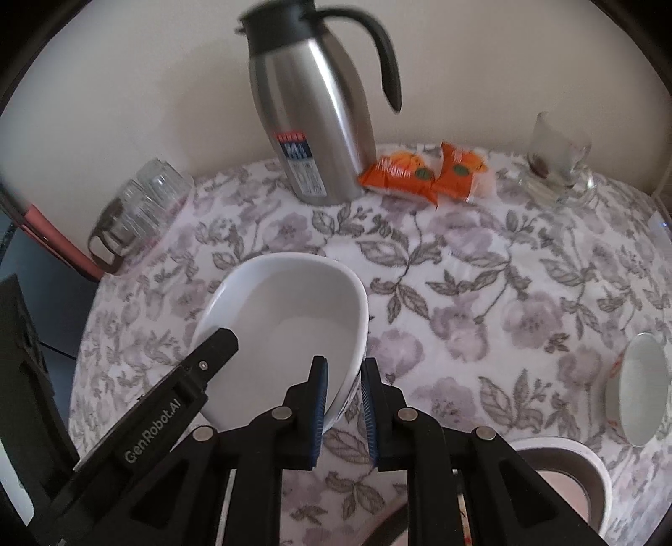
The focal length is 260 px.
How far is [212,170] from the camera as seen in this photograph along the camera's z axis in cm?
46.5

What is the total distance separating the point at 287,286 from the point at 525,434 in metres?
0.242

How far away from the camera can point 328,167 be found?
27.3cm

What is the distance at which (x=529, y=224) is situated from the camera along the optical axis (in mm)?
247

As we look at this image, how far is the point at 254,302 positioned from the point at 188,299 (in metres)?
0.208

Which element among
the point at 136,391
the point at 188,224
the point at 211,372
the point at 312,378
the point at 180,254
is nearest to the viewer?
the point at 312,378

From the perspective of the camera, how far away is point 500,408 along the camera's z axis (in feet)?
0.601

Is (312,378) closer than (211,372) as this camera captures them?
Yes

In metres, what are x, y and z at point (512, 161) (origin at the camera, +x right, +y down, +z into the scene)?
(0.269, -0.210, 0.299)

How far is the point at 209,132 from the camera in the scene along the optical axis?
15.00 inches

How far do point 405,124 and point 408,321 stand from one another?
322 mm

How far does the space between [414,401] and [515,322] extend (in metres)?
0.126

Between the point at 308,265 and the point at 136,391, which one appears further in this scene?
the point at 136,391

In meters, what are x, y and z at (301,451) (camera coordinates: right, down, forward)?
(-0.012, 0.046, 0.066)

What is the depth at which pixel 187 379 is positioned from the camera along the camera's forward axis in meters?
0.091

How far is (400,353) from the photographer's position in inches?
9.01

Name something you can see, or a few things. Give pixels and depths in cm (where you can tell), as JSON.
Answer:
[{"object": "flower-patterned bench", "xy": [482, 269], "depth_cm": 24.2}, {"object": "white bowl", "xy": [290, 319], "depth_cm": 17.9}, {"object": "glass cup", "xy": [554, 160]}, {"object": "glass jug", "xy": [138, 210]}, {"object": "steel thermos jug", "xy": [311, 126], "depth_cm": 22.8}]

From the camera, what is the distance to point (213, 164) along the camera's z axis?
45.0 centimetres
